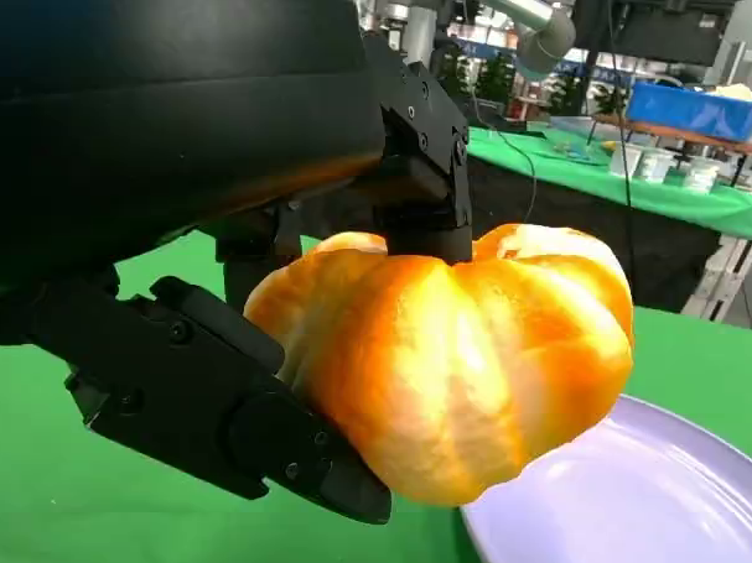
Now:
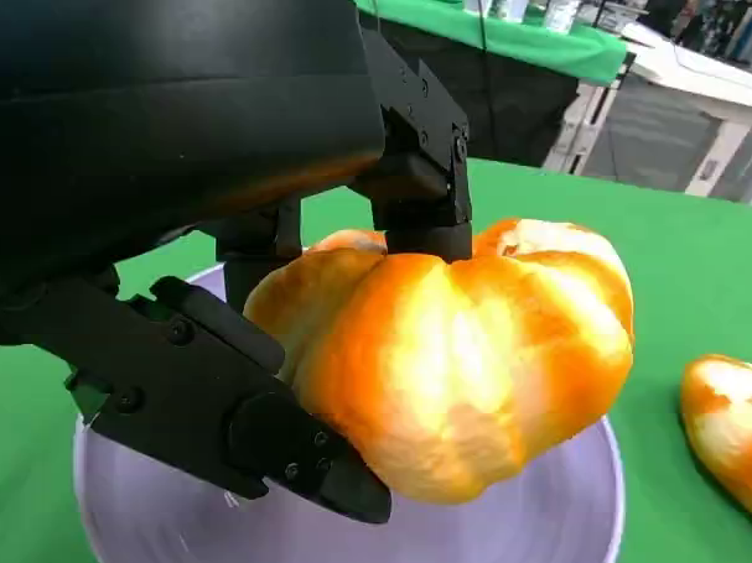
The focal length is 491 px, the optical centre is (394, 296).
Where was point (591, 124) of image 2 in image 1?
[734, 273]
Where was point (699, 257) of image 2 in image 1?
out of view
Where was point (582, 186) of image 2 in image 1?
[751, 340]
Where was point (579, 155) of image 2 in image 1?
[721, 301]
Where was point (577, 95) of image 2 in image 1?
[720, 247]
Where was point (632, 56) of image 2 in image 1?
out of view
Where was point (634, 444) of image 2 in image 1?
out of view
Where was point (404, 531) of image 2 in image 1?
out of view
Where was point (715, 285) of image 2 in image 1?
out of view
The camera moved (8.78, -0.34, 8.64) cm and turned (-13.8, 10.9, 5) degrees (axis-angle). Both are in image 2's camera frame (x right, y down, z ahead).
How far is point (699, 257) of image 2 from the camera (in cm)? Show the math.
Same point in image 1: out of view, so can't triangulate
Depth by eye ≈ 39.9 cm
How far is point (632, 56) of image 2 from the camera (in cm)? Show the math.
Same point in image 1: out of view, so can't triangulate
Depth by eye ≈ 85.7 cm
